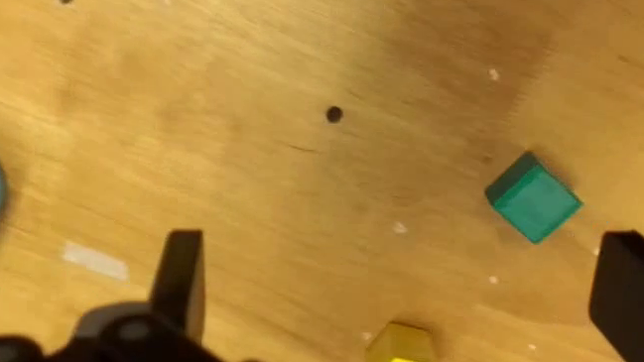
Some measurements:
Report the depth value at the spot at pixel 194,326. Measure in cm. 13.2
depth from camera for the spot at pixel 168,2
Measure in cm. 38.7
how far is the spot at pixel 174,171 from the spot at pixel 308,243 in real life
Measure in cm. 8.8
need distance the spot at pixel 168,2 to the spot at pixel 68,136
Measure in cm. 9.7
